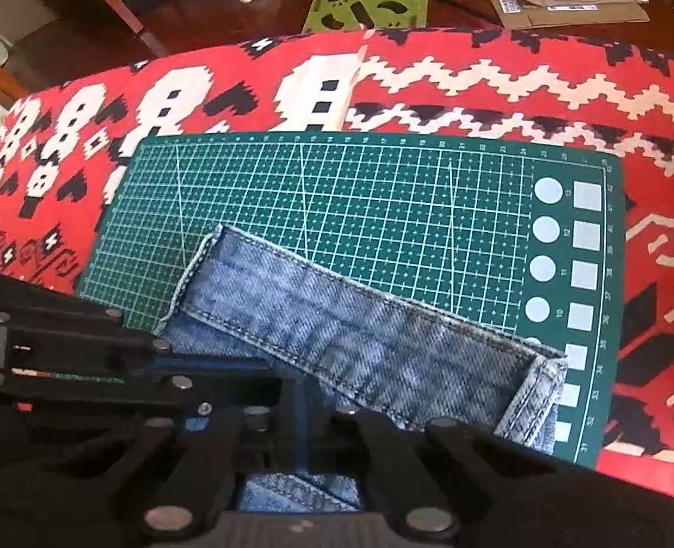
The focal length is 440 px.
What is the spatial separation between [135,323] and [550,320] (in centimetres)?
21.3

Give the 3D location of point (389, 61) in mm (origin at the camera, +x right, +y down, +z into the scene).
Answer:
(33, -128, 245)

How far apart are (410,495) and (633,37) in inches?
44.20

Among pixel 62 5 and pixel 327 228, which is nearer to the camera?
pixel 327 228

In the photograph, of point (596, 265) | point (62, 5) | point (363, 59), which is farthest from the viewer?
point (62, 5)

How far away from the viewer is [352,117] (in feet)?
0.79

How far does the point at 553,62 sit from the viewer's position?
0.21 m

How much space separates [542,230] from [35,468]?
0.19 metres

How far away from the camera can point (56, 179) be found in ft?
1.05

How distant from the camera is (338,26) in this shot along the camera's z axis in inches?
36.44

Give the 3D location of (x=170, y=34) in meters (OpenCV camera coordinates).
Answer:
(-0.558, -0.835, 1.296)

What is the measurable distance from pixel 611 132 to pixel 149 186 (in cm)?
27.6

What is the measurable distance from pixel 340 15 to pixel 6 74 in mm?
1028

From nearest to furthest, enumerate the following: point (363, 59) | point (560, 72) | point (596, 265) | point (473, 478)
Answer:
point (473, 478), point (596, 265), point (560, 72), point (363, 59)

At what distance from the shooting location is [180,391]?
136 mm

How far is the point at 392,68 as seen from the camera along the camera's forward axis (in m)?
0.24

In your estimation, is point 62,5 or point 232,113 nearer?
point 232,113

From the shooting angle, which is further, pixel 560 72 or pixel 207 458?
pixel 560 72

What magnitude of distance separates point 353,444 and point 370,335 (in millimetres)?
73

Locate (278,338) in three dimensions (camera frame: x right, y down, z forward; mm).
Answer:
(-23, 25, 174)

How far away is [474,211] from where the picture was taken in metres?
0.19

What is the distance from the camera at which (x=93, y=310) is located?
0.16 metres

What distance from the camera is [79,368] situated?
0.471ft
